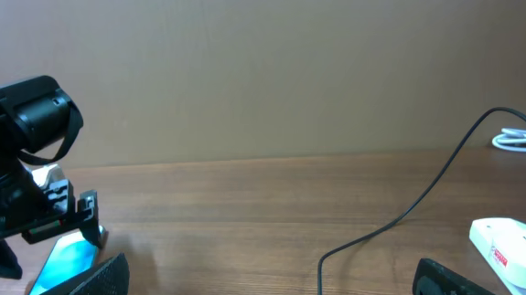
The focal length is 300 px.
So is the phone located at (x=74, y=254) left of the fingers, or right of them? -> left
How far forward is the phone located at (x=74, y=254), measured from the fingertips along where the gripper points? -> 24.6 centimetres
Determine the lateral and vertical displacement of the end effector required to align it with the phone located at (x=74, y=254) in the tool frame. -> left 27.6 centimetres, down 21.4 centimetres
